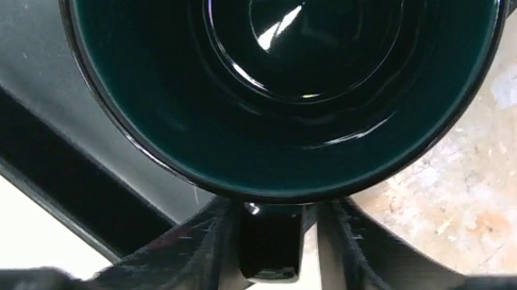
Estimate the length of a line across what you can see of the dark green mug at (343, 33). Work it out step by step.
Actual span ≈ 8.6 cm
Opposite edges: (68, 33), (499, 33)
Span in pixels = 499 - 68 = 431 px
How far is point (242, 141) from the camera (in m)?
0.122
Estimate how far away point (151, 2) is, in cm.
12.3
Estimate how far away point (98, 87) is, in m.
0.093
